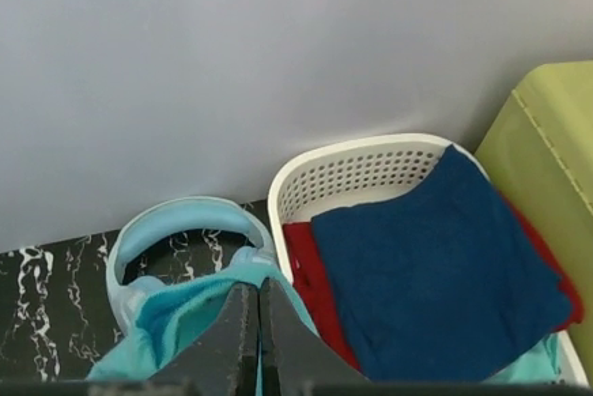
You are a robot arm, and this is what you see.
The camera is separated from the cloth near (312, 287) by 52.1 cm.
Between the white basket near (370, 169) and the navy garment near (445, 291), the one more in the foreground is the navy garment.
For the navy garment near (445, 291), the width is 19.5 cm.
